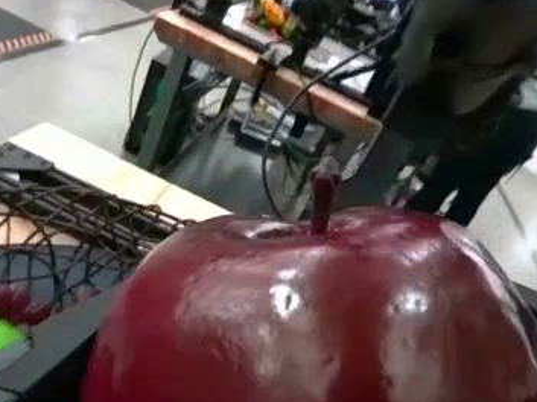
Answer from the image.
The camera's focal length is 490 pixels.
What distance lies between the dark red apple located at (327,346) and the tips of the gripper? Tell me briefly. 50 millimetres in a straight line.
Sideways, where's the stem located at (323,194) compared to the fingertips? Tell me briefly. Best guess: 4 millimetres left.
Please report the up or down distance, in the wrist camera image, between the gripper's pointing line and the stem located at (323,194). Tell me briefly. Target offset 30 millimetres up.
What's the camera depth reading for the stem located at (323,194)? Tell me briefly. Approximately 83 millimetres.
